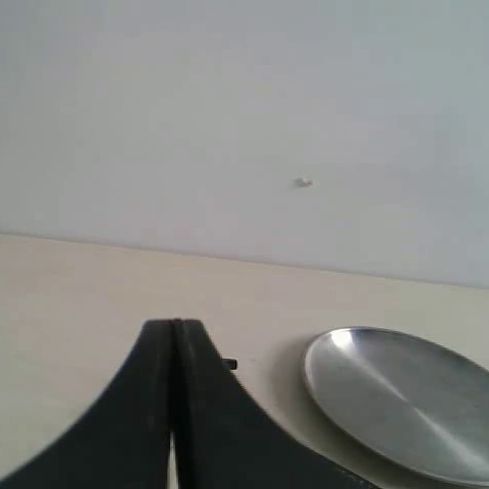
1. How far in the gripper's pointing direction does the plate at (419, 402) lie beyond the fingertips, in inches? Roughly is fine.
Something like 11 in.
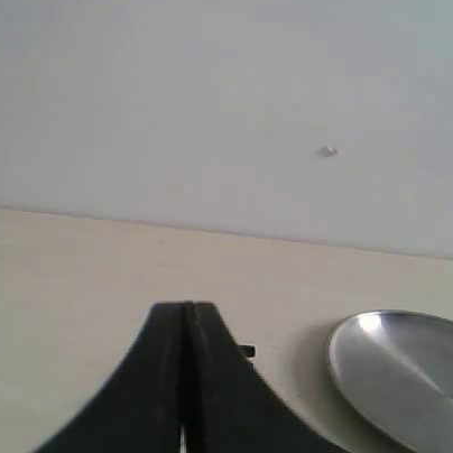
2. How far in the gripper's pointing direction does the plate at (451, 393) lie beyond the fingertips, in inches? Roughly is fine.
Something like 11 in.
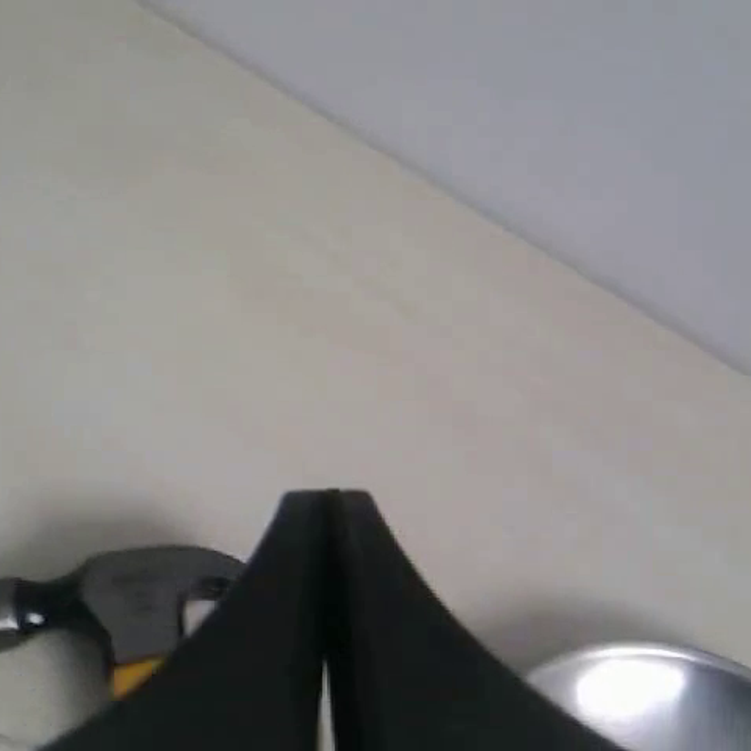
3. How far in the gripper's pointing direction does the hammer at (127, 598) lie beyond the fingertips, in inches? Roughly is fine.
Something like 4 in.
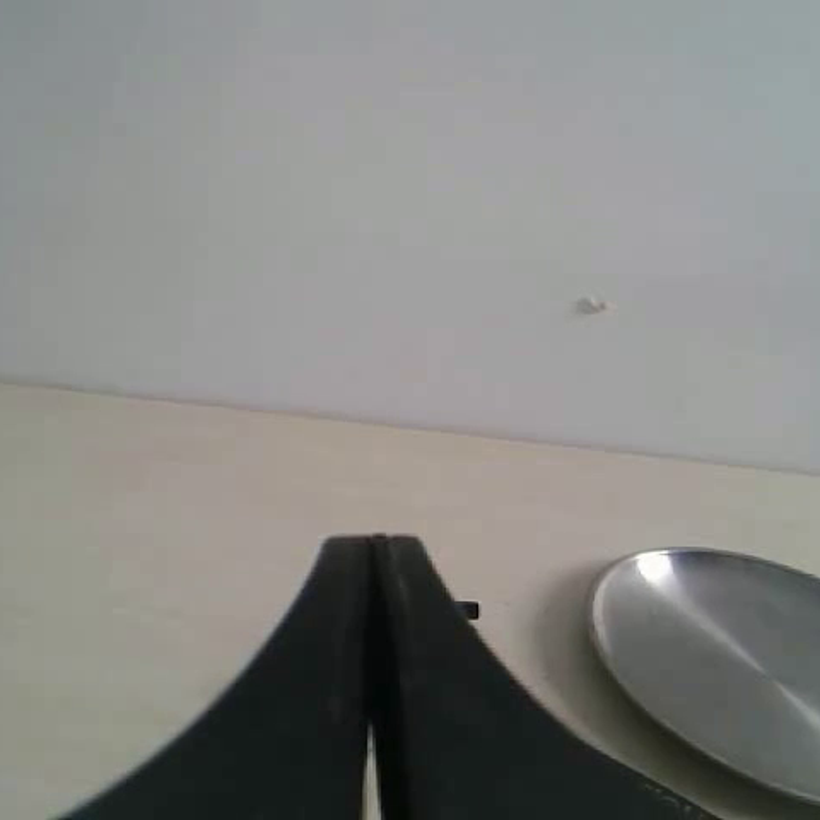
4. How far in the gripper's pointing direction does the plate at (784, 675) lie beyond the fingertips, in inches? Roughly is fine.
Something like 11 in.
